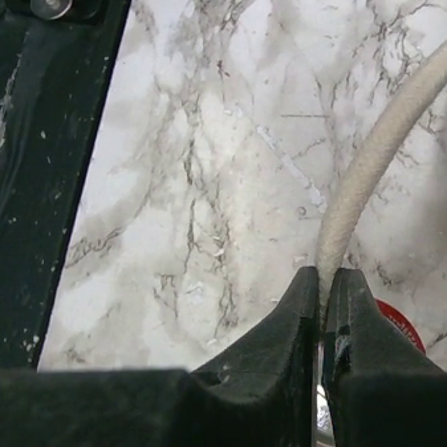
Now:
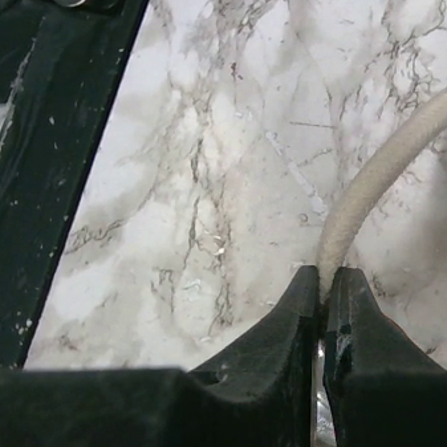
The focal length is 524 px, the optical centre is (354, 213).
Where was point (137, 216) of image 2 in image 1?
[134, 224]
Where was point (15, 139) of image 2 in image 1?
[8, 157]
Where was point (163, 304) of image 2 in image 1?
[167, 309]
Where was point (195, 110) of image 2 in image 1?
[185, 112]
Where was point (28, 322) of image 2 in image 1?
[35, 338]
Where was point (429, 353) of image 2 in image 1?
[436, 344]
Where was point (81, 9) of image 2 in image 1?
[63, 21]
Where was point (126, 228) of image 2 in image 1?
[125, 236]
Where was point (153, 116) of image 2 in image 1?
[142, 121]
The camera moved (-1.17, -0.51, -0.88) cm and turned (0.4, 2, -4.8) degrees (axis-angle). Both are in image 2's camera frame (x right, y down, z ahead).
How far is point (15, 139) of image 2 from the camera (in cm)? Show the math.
Same point in image 1: (8, 157)
Lens distortion: too large to triangulate
Depth by eye ≈ 34.9 cm
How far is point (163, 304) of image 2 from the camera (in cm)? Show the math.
Same point in image 1: (167, 309)
Lens distortion: small
Corrected for the turn = (167, 309) rotated by (-0.4, -2, 4.8) degrees = (138, 297)
Parallax in x = 138 - 163 = -25 px
Pixels from centre = 138 - 354 = -216 px
Depth = (focal length · move right - pixels from centre · move ahead) / parallax = (524 · (-1.17) - (-216) · (-0.88)) / (-25) = (-613.08 - 190.08) / (-25) = -803.16 / (-25) = 32.1 cm
